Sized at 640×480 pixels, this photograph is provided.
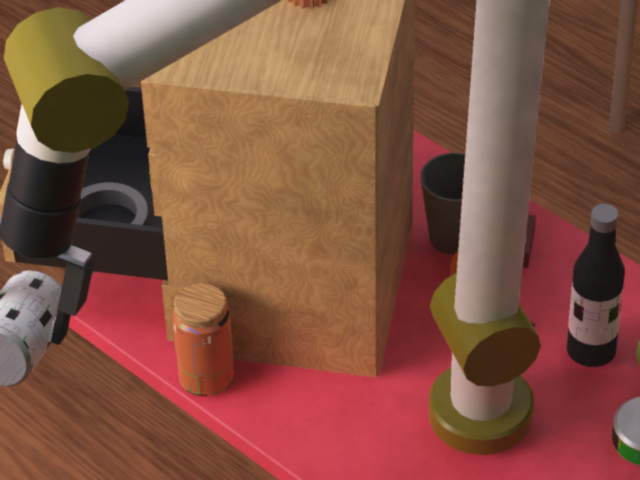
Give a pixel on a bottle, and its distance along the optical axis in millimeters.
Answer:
[596, 293], 2599 millimeters

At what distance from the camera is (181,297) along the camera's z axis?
2.598 m

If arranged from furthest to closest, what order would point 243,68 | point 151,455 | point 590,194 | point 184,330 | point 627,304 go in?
1. point 590,194
2. point 151,455
3. point 627,304
4. point 184,330
5. point 243,68

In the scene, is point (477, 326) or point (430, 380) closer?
point (477, 326)

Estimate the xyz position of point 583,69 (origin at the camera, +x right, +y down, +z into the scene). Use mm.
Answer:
(470, -304, 3995)

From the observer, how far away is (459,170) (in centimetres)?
281.4

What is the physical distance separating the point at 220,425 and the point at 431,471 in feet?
0.848

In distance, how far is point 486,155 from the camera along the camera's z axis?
2300mm

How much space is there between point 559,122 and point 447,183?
1.109 m

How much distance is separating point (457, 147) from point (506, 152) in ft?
5.149

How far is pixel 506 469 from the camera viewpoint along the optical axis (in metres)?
2.583

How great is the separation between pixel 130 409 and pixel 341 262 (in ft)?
3.239

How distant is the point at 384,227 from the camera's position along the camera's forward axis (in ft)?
8.409

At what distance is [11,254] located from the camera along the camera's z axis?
266.4 cm

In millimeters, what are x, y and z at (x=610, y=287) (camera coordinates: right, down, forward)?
(336, 55, 2594)

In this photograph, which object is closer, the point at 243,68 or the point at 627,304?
the point at 243,68

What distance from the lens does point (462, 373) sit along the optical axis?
2.546m

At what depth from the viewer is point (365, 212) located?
249.0 cm
